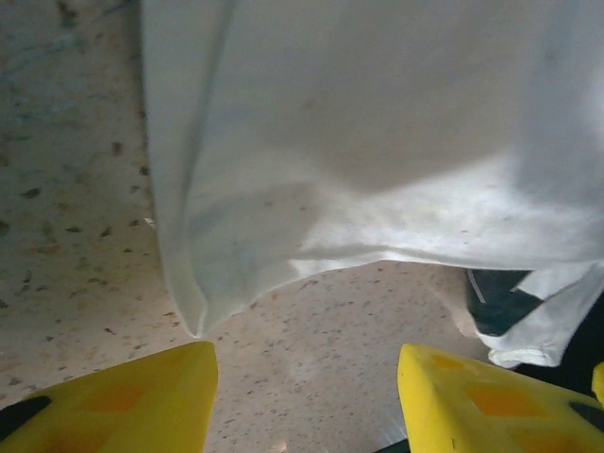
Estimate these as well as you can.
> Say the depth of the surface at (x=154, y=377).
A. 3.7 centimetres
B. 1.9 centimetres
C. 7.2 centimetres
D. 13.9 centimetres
C.
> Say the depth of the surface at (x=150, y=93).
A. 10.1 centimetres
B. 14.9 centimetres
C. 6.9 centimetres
C.
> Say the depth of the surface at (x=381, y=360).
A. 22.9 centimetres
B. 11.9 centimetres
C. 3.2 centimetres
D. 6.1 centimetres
A.
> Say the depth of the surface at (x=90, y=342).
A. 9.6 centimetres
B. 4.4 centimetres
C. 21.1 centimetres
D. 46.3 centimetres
A.
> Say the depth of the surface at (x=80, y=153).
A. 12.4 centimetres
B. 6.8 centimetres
B.
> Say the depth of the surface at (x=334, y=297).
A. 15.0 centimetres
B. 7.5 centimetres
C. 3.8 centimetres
A.
